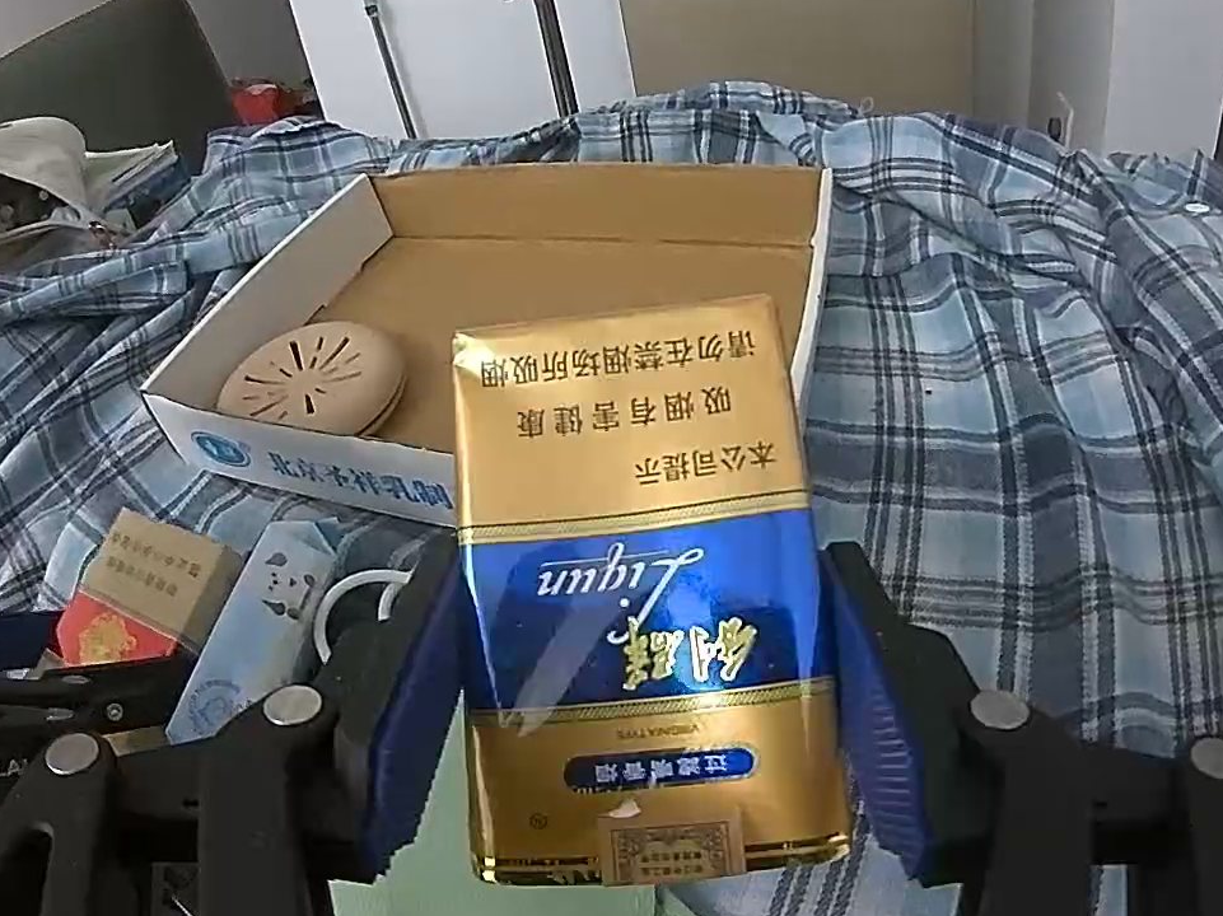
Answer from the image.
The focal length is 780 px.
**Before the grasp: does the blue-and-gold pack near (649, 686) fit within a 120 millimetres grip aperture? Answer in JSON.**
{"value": true}

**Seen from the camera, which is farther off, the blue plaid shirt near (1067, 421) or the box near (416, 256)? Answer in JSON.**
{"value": "box"}

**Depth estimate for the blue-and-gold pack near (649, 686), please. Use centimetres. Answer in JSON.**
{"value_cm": 10}

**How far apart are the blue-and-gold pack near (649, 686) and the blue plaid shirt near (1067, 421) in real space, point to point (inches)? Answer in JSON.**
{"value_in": 8}

